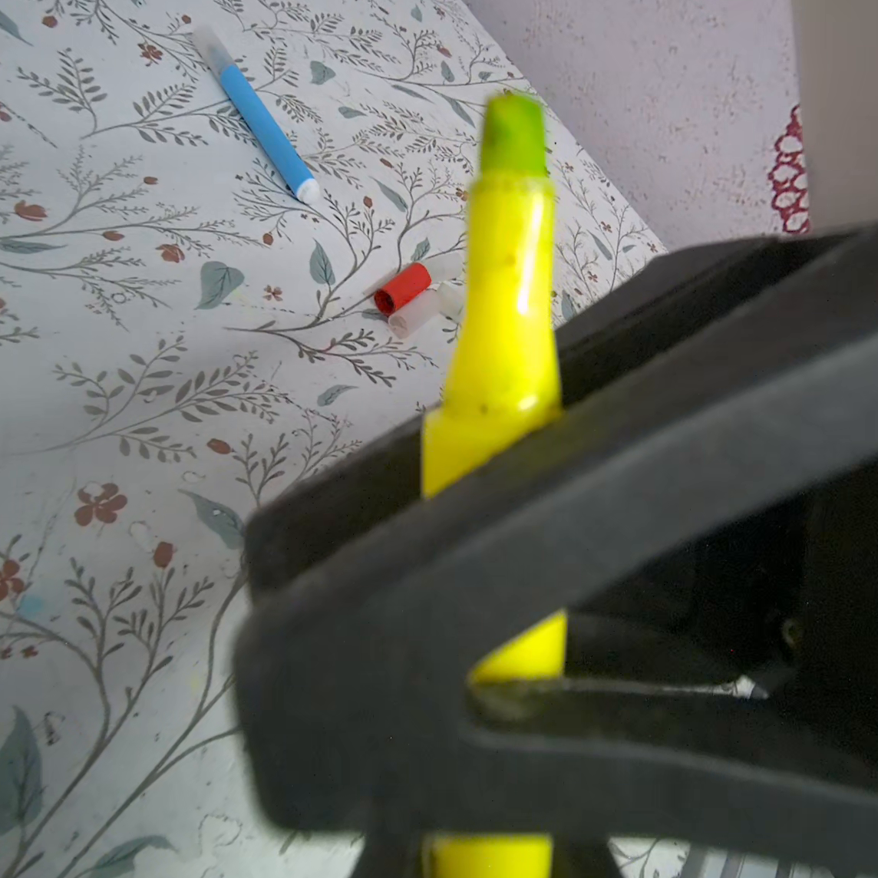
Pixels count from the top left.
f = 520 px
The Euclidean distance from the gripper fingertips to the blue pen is 38 cm.
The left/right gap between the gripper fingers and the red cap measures 5 cm to the left.
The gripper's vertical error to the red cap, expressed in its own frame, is 3 cm up.
